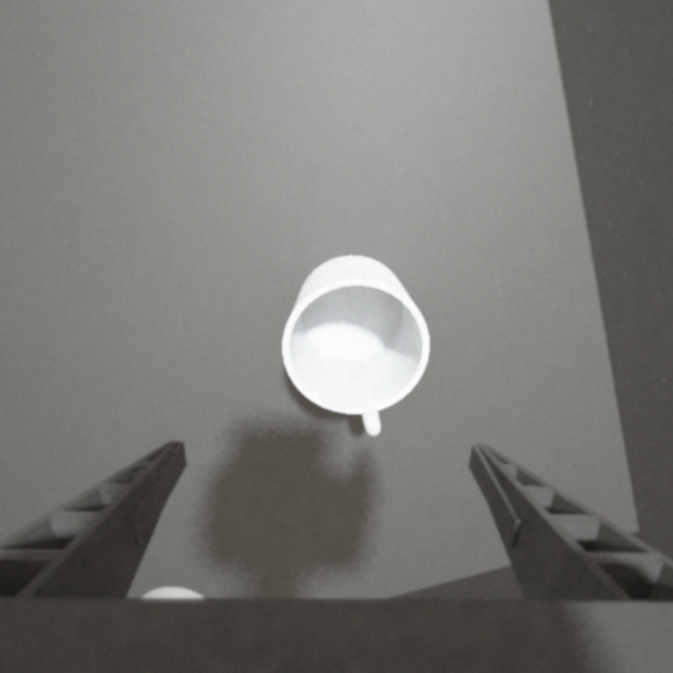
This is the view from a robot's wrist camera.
Which direction, up or down in its own view, must the hand go to point right at the surface at 355,131?
=> Up.
sideways offset the mug vs gripper
Round it.
=> Right by 2 centimeters.
how far is the mug in front of gripper along the direction its pointing
Round it.
=> 18 centimeters.
Ignoring left-right and up-down, how far ahead of the fingers along the approach axis is the surface at 355,131? Round it.
=> 18 centimeters.
Say whether the surface at 355,131 is left of the gripper.
=> No.
